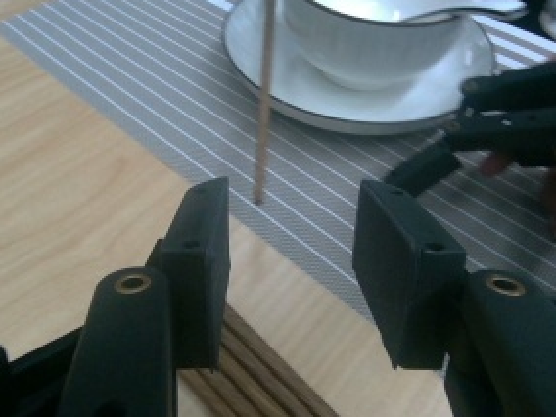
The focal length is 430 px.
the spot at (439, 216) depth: 23.5 centimetres
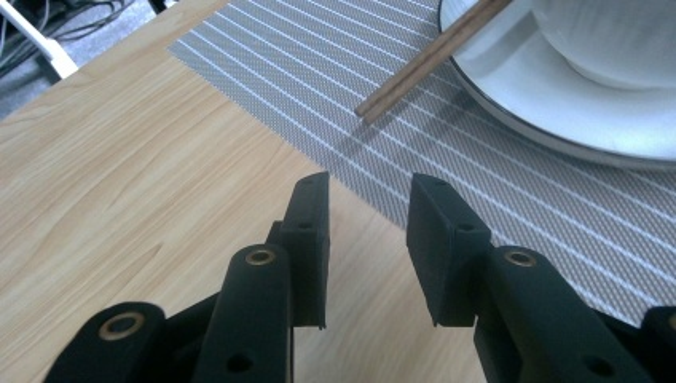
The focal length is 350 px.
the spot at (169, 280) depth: 17.1 centimetres
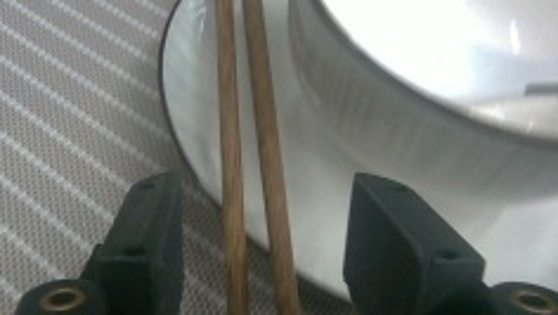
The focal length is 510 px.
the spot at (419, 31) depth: 18.1 centimetres
